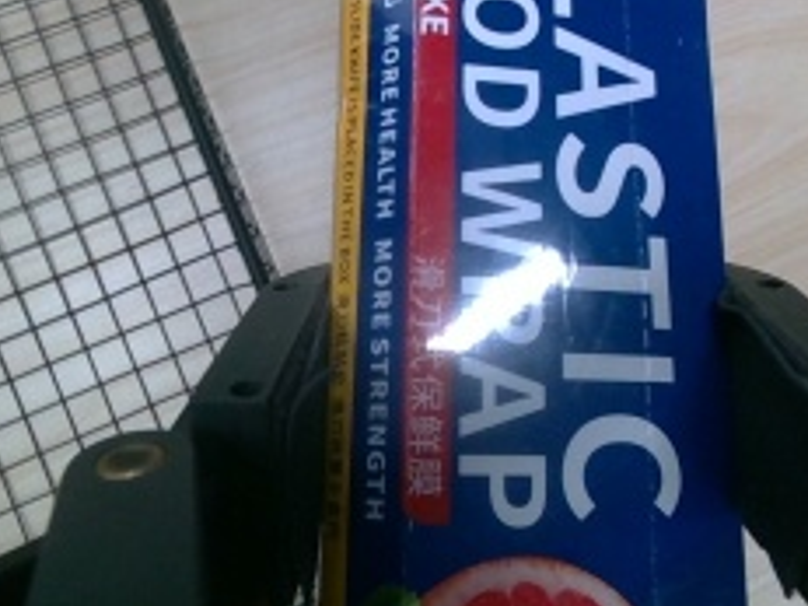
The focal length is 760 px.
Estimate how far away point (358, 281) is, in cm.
8.9
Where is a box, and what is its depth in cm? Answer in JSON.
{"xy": [533, 527], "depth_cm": 8.2}
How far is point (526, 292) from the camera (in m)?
0.089
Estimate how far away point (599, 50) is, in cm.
10.1
